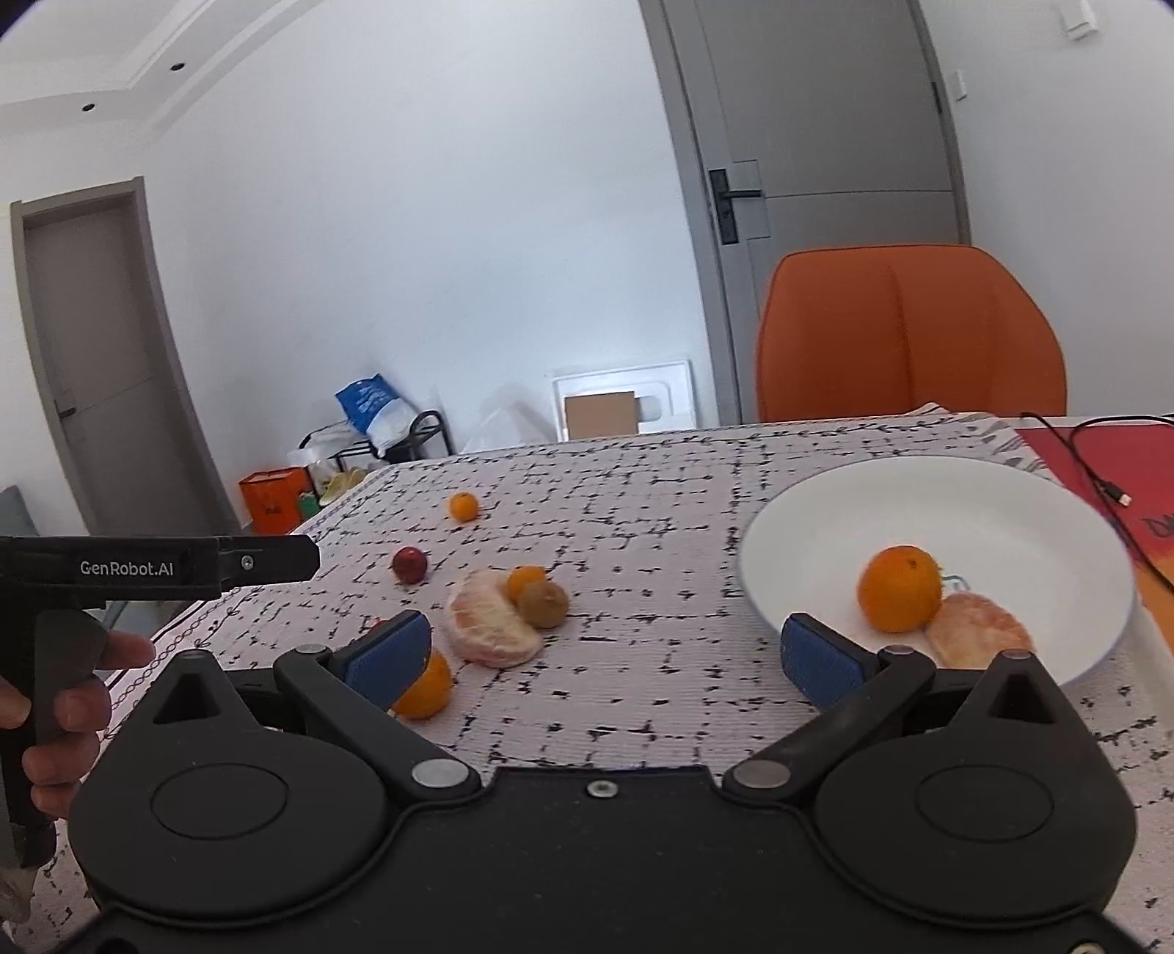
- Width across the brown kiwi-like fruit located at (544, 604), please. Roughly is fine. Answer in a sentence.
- Side to side, the width of the brown kiwi-like fruit located at (544, 604) is about 1 in.
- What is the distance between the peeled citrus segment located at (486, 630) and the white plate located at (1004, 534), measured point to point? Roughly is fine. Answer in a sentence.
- Going straight from the peeled citrus segment located at (486, 630) to the white plate located at (1004, 534) covers 12 in.
